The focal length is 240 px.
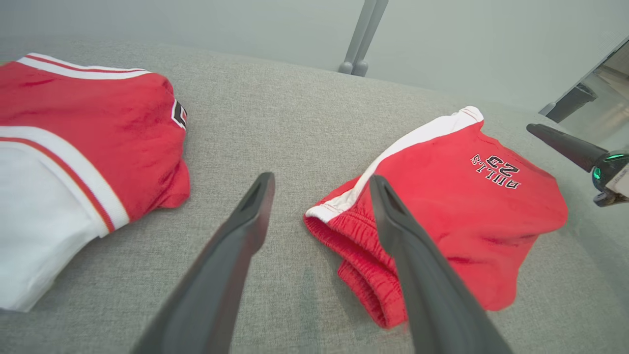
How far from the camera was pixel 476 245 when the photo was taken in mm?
192

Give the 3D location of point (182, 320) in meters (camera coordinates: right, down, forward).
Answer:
(-0.030, 0.034, 0.053)

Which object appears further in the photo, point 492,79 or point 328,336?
point 492,79

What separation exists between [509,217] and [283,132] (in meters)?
0.23

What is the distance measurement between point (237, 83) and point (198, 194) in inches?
6.05

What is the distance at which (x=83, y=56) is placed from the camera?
0.26 metres

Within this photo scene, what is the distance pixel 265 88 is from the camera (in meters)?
0.29

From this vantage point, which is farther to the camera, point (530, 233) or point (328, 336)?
point (530, 233)

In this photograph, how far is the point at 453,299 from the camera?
57mm

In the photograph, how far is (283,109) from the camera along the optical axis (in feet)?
0.88

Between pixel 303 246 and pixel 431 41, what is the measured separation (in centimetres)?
73.1

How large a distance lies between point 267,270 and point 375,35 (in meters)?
0.67

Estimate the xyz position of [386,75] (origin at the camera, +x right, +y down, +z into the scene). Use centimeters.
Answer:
(22.9, -29.1, 74.2)

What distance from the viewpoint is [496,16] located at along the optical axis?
24.83 inches

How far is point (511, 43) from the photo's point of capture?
0.70m

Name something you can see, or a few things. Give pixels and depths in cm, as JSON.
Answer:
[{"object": "shorts", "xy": [467, 211], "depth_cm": 21.3}]

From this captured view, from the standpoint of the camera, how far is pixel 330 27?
0.59 metres

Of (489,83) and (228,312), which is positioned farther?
(489,83)
